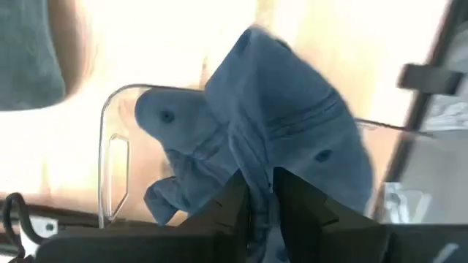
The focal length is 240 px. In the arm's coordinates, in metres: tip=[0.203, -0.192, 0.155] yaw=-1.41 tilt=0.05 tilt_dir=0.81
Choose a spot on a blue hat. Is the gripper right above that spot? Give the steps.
Blue hat: at (278, 139)
Where the gripper would land: (257, 175)
Gap right in the picture ≈ 0.011 m
Gap up in the picture ≈ 0.012 m
Picture right, in the arm's axes = (cos(yaw), sin(yaw)) = (cos(-1.41), sin(-1.41)) = (0.160, -0.987)
Picture up, in the arm's axes = (-sin(yaw), cos(yaw)) = (0.987, 0.160)
Move = gap right × picture right + gap up × picture up = 0.011 × (0.160, -0.987) + 0.012 × (0.987, 0.160) = (0.014, -0.009) m
New position = tip + move = (0.203, -0.192) + (0.014, -0.009) = (0.217, -0.201) m
Distance to move = √(0.014² + (-0.009)²) = 0.017 m
Lined up (within 0.02 m)? 0.017 < 0.02, so yes
